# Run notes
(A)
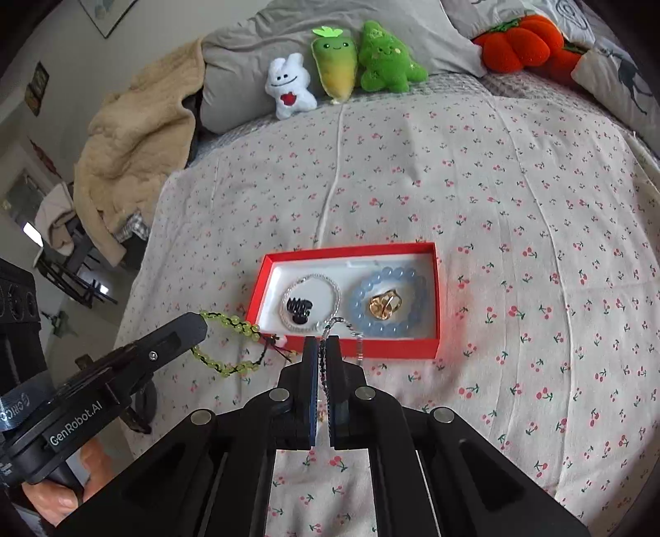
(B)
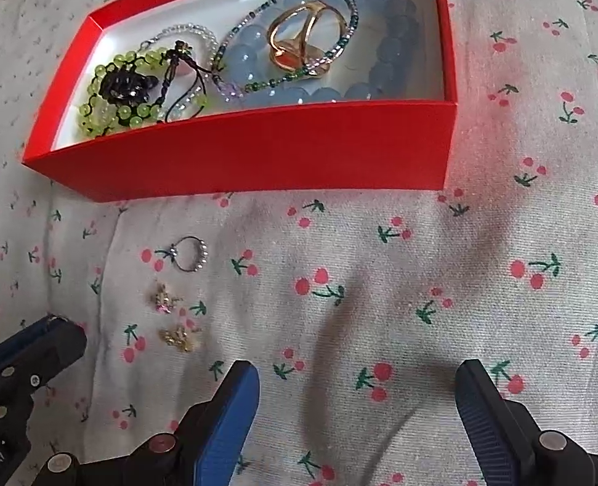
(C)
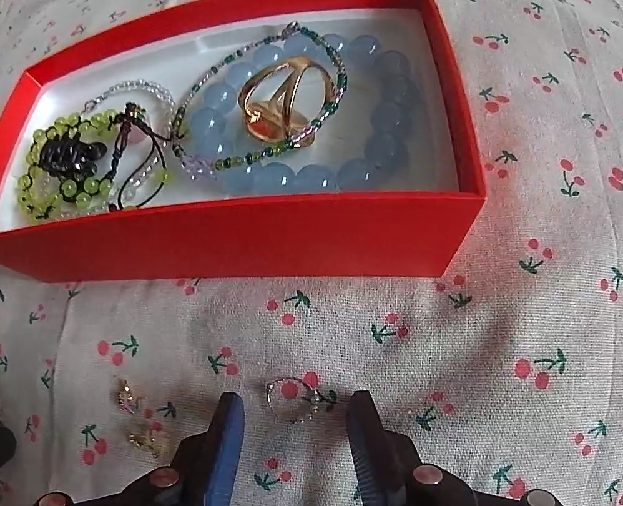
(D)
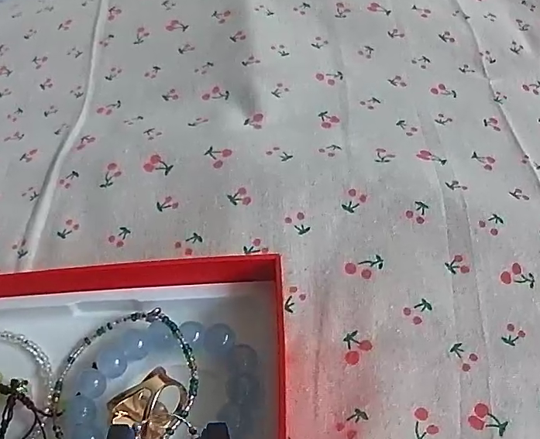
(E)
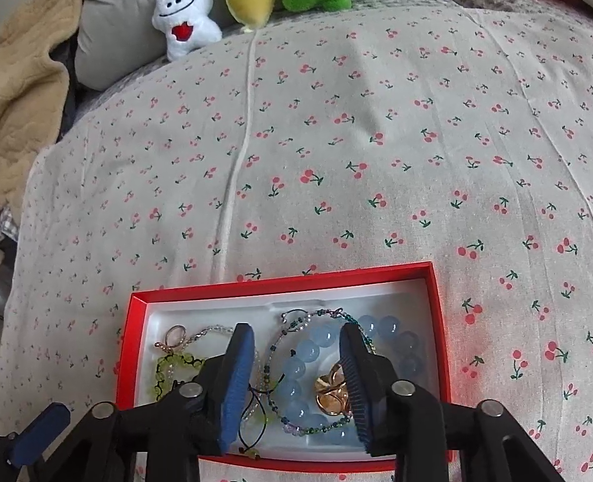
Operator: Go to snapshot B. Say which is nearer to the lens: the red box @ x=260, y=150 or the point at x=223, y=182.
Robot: The closer one is the red box @ x=260, y=150.
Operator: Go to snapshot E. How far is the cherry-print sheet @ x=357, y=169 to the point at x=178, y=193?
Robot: Best guess: 175 mm.
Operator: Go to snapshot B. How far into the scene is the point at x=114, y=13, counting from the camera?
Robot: It's roughly 161 mm from the lens.
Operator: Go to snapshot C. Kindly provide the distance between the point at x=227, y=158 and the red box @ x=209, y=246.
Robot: Just about 26 mm.
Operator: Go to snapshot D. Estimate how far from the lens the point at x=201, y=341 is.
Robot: Maybe 169 mm.
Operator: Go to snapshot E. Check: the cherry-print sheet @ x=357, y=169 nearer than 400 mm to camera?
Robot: Yes
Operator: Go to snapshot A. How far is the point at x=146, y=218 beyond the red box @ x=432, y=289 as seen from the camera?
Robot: About 520 mm further away.
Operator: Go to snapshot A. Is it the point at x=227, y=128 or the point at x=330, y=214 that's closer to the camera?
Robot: The point at x=330, y=214, by the look of it.
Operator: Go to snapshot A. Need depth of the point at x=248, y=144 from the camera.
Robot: It's 493 mm away.
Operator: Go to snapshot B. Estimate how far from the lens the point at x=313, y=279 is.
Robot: I'd estimate 143 mm.
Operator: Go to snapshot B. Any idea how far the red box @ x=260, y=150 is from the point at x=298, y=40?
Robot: roughly 43 mm
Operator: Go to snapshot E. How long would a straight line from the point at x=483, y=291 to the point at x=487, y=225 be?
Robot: Around 48 mm, point to point.
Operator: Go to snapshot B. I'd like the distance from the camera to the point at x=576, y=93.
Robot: Its depth is about 123 mm.
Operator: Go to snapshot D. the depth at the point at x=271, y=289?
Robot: Somewhere near 179 mm.
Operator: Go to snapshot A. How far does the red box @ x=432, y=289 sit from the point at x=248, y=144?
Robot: Roughly 496 mm in a straight line.
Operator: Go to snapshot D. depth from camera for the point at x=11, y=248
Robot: Around 253 mm.
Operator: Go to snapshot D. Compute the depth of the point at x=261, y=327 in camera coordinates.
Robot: That's 171 mm.
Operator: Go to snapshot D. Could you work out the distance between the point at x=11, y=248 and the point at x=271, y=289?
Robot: Best guess: 170 mm.
